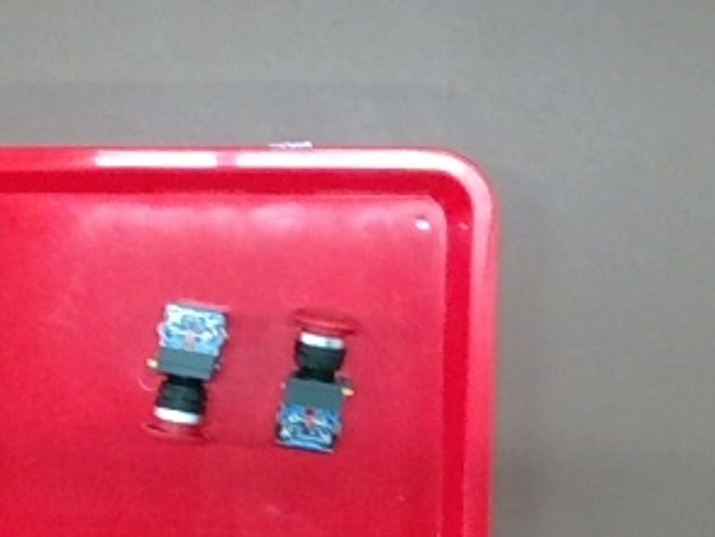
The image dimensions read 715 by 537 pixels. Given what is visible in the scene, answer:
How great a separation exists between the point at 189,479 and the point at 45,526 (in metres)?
0.094

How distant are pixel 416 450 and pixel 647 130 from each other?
0.226m

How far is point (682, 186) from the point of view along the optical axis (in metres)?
0.566

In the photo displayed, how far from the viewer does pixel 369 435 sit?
0.561 m

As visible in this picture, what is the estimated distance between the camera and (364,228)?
558 mm

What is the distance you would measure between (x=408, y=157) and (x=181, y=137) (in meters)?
0.135

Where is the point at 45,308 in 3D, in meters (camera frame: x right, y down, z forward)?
(-0.186, 0.024, 0.548)

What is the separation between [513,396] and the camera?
0.564 m

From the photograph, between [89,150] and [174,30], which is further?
[174,30]

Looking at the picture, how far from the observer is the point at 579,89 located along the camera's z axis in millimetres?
562

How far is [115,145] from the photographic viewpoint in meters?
0.548

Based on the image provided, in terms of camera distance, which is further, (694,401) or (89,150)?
(694,401)

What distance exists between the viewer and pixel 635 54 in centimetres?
56.3

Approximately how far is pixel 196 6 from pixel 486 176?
0.637 feet

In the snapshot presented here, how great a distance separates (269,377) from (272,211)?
98 millimetres

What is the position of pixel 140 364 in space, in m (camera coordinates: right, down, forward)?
(-0.130, 0.057, 0.552)

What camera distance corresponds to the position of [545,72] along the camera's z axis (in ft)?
1.839

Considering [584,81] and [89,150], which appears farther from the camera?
[584,81]

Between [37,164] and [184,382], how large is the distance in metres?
0.146

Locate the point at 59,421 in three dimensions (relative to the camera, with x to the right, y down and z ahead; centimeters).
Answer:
(-17.9, 9.2, 55.0)

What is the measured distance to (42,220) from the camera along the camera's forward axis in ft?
1.795
